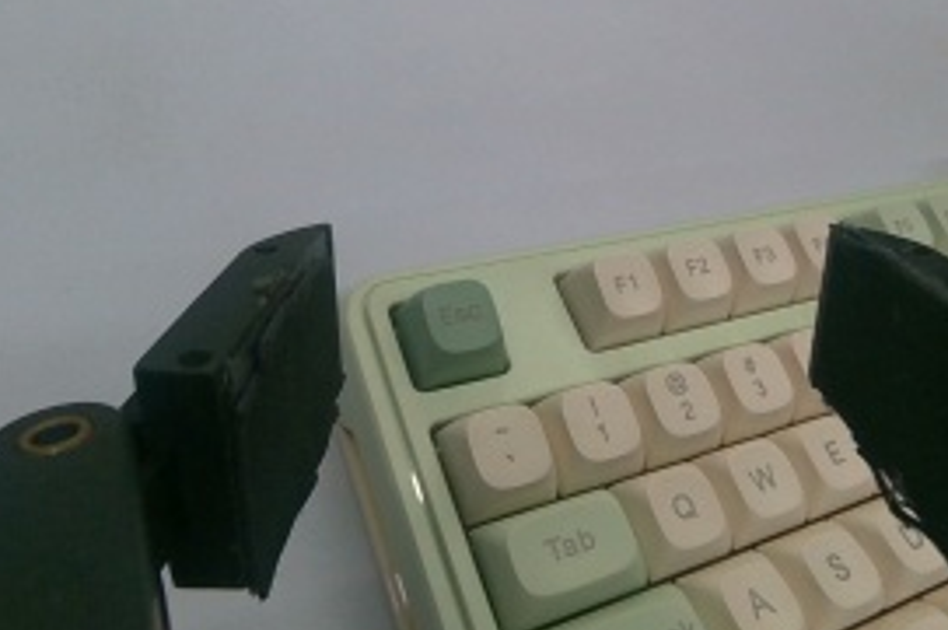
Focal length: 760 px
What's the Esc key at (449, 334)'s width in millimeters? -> ~19 mm
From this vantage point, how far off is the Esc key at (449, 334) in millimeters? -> ~140 mm
